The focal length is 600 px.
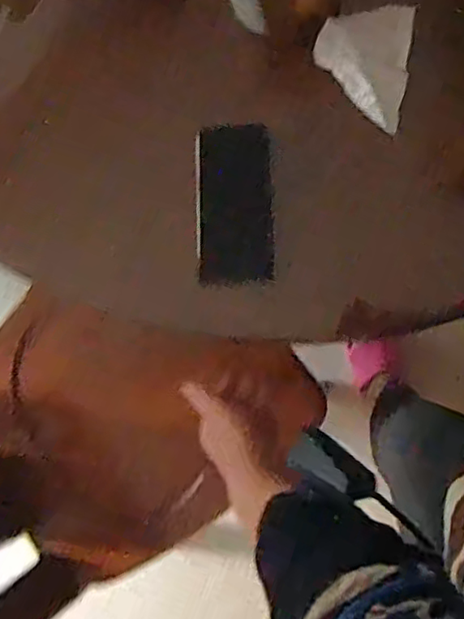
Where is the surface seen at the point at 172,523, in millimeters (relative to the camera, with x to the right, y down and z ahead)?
(-84, 319, 1107)

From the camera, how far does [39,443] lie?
1.072 meters

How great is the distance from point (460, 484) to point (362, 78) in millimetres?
475

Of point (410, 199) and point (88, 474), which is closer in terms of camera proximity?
point (410, 199)

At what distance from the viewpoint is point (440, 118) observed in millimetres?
749

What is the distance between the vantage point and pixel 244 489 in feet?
1.924

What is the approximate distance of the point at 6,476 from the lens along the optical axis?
1038 millimetres

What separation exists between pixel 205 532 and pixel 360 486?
70.3 centimetres

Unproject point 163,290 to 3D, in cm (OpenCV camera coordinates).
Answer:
(-12.0, -4.8, 115.3)

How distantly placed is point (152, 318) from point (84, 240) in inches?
7.24

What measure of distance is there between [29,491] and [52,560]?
0.328 ft

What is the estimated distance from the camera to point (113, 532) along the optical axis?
1074 millimetres

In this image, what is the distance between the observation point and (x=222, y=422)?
0.619 m

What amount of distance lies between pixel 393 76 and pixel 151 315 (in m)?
0.675

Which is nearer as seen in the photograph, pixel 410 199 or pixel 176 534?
pixel 410 199

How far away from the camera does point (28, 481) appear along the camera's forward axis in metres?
1.051

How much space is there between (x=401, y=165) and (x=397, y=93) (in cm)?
20.6

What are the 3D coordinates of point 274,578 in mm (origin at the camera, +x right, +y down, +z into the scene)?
(36, 180, 492)

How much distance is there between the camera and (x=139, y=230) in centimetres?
109.8

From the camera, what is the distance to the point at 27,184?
3.459 feet
